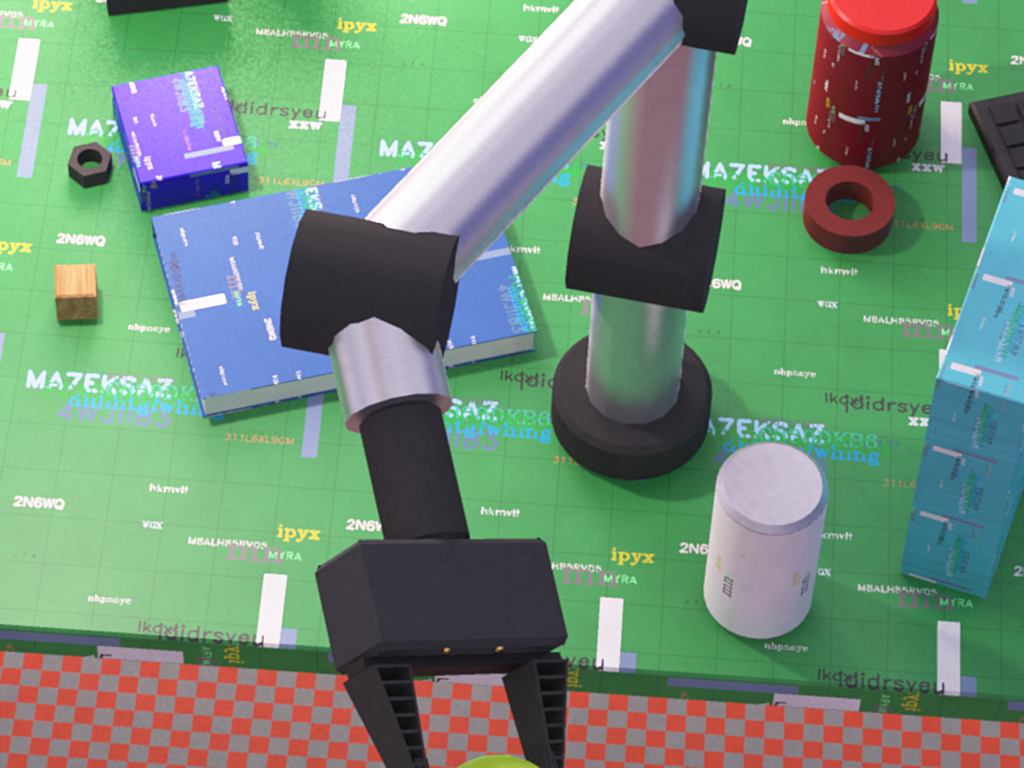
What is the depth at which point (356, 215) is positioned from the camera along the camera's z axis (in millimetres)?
2683

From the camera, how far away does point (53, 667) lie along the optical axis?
3367mm

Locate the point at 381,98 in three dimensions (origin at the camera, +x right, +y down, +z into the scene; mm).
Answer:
(-87, -189, 2768)

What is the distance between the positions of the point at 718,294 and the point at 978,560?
0.27m

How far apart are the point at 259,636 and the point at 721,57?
1.798 ft

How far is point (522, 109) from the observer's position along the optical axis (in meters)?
2.24

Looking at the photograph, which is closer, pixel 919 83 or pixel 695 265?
pixel 695 265

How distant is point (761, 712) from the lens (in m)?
3.36

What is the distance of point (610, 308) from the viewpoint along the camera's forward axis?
2.49m

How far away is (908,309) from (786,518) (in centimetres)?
29.1

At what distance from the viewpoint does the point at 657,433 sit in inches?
101.27

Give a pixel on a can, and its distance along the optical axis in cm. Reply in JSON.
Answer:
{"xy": [765, 539], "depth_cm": 243.6}

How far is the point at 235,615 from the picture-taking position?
8.293ft

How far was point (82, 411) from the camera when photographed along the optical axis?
8.572 ft

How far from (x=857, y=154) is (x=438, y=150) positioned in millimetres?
560

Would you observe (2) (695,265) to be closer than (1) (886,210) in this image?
Yes

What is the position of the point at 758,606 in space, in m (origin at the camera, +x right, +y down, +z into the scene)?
(0.147, 0.133, 2.494)

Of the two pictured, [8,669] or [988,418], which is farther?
[8,669]
